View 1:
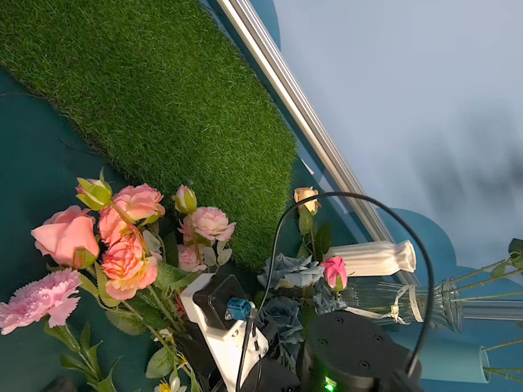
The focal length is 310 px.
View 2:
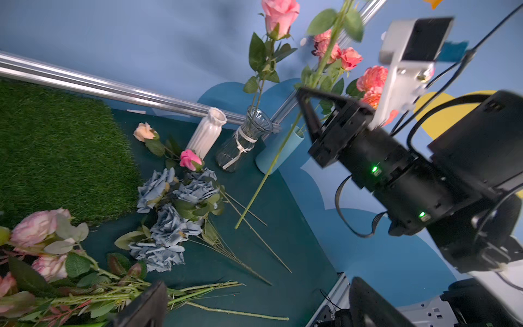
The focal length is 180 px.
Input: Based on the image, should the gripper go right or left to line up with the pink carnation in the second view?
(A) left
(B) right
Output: (B) right
